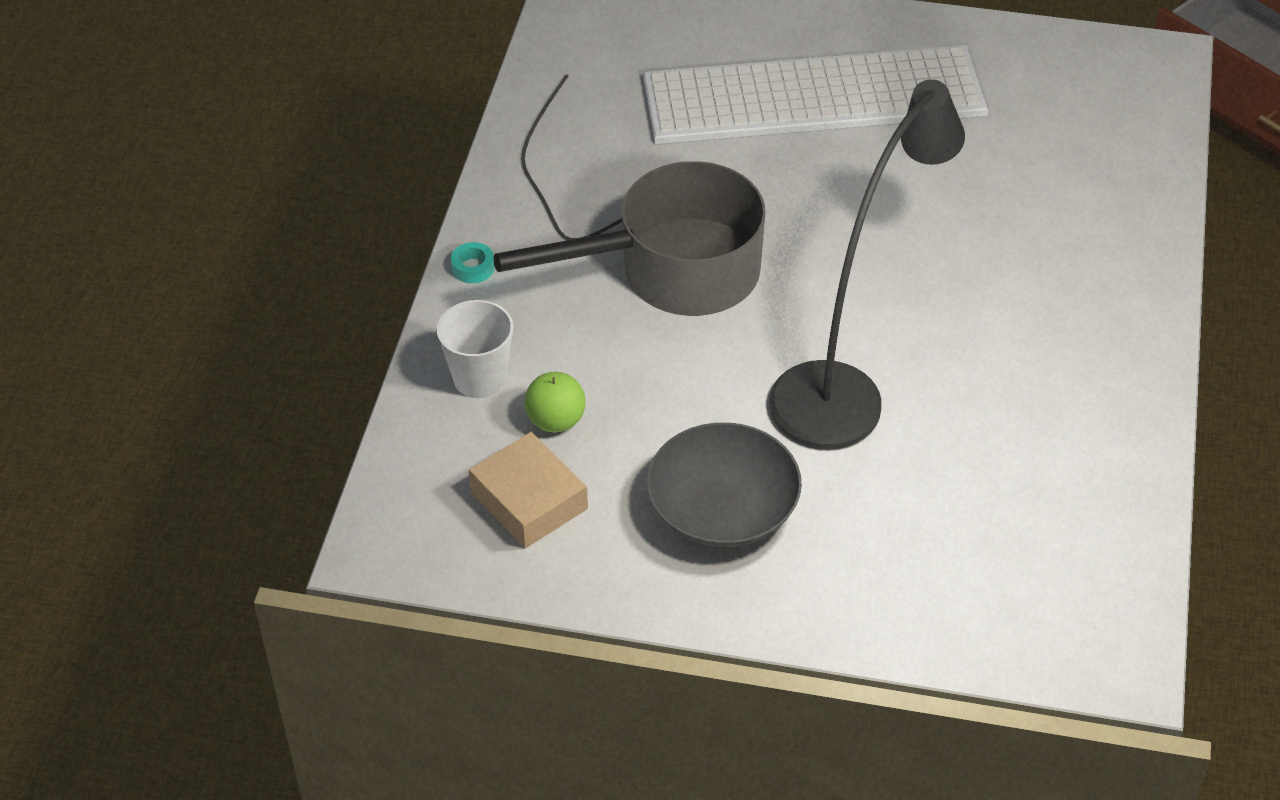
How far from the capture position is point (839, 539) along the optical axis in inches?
92.50

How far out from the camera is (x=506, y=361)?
8.079 ft

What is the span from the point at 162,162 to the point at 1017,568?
2.305 metres

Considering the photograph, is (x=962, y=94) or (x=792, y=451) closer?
(x=792, y=451)

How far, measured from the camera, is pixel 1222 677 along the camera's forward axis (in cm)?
332.0

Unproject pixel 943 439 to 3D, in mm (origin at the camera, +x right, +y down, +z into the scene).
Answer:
(343, 45, 2441)

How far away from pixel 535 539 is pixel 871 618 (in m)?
0.373

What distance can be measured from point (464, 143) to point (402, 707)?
2.039 m

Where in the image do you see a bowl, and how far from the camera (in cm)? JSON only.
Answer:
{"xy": [724, 484], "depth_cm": 239.6}

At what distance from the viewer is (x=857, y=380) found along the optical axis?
247.7cm

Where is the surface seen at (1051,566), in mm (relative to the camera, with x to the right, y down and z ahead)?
(443, 179, 2323)

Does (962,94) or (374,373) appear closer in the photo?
(962,94)

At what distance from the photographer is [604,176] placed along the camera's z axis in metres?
2.730

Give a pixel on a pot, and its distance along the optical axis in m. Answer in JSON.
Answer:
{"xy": [677, 228], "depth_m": 2.662}

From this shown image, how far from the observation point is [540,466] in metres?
2.368

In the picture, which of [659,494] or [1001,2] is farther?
[1001,2]

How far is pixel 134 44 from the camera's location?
14.222ft

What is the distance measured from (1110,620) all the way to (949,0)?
2375mm

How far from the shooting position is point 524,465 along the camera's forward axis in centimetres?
236.9
